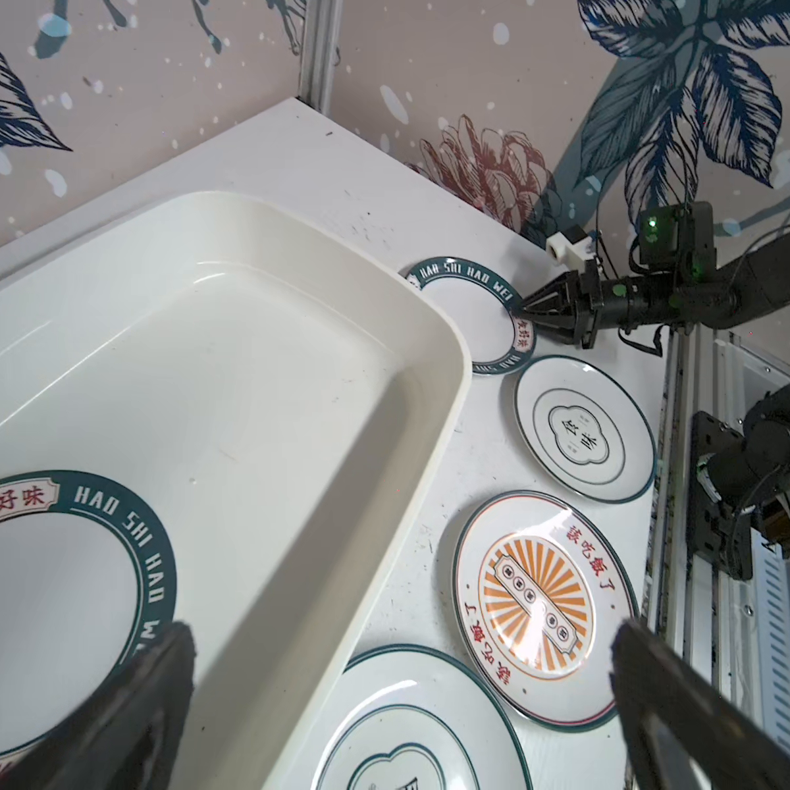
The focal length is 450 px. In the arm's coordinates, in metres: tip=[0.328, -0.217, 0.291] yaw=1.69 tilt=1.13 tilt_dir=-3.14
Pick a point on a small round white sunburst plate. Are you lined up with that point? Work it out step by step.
Small round white sunburst plate: at (543, 594)
Spot straight below the gripper: (312, 707)
Gap right in the image ≈ 0.208 m
Gap up in the image ≈ 0.087 m
Image right, in the arm's axes = (cos(yaw), sin(yaw)) = (cos(1.69), sin(1.69)) = (-0.119, 0.993)
Image up, in the arm's axes = (-sin(yaw), cos(yaw)) = (-0.993, -0.119)
Move = gap right × image right + gap up × image up = 0.208 × (-0.119, 0.993) + 0.087 × (-0.993, -0.119) = (-0.111, 0.196) m
New position = tip + move = (0.328, -0.217) + (-0.111, 0.196) = (0.217, -0.021) m
Distance to move = √((-0.111)² + 0.196²) = 0.225 m
Lined up (within 0.02 m)? 0.225 ≥ 0.02, so no
